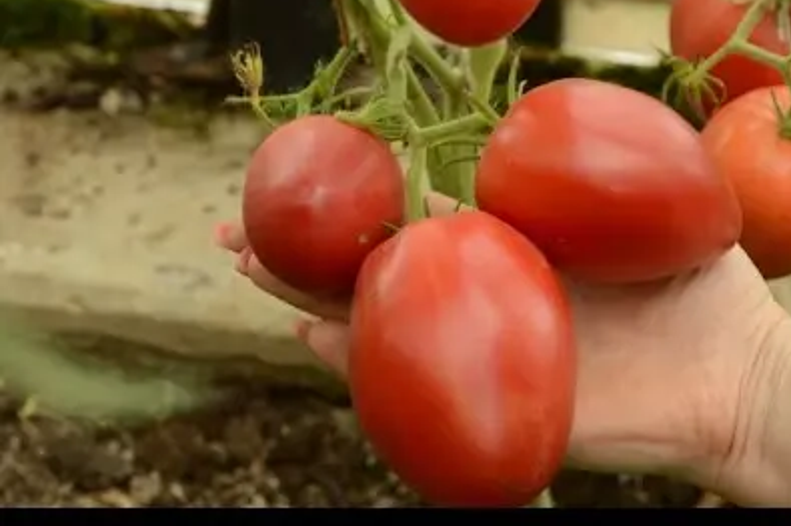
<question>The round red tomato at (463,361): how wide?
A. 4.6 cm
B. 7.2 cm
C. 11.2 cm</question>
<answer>B</answer>
